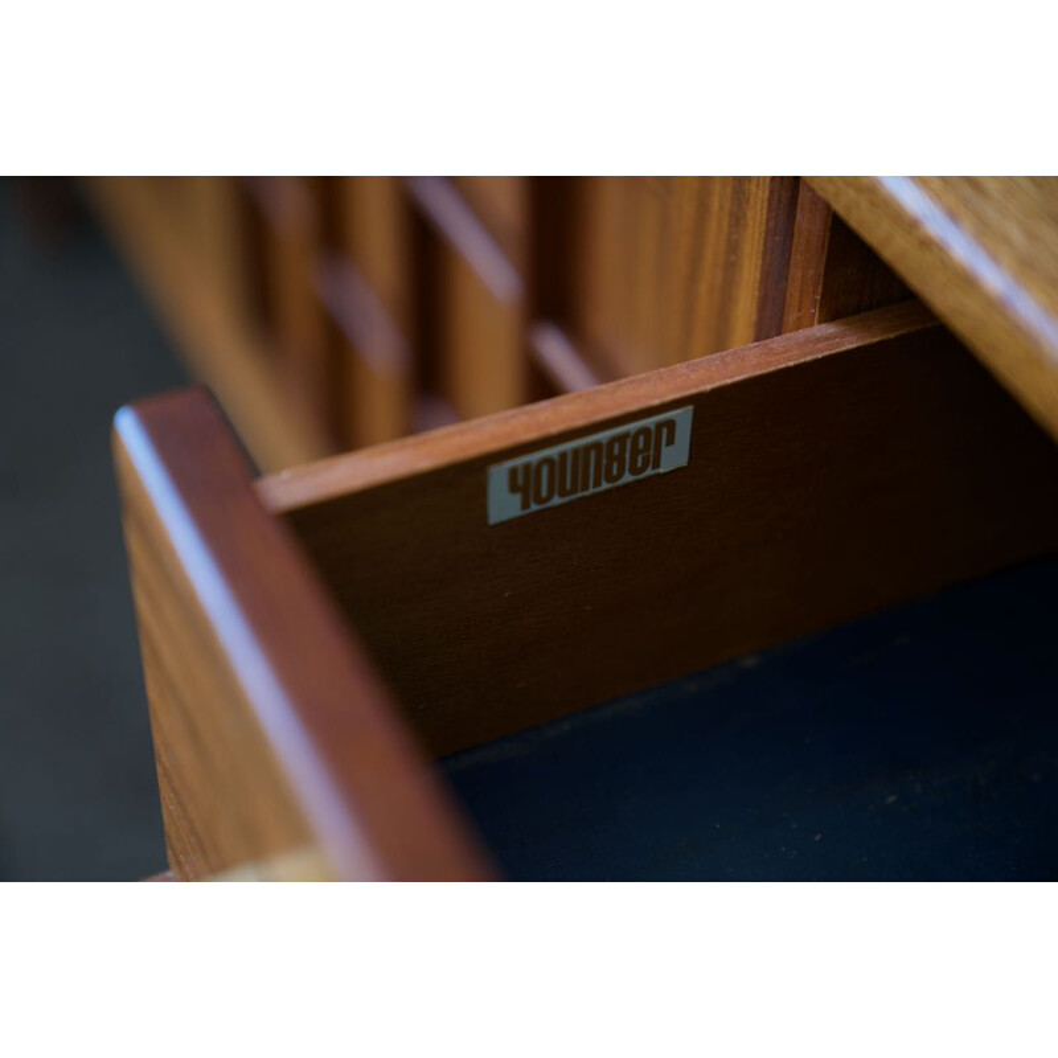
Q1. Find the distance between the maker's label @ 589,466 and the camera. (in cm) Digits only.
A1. 53.5

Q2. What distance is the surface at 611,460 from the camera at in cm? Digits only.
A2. 53.6

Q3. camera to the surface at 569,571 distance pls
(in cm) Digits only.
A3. 56.0

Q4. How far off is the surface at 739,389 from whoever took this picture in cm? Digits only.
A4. 54.0

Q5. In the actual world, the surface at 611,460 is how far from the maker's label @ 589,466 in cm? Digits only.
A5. 0.5

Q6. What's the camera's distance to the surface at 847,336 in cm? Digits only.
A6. 55.7

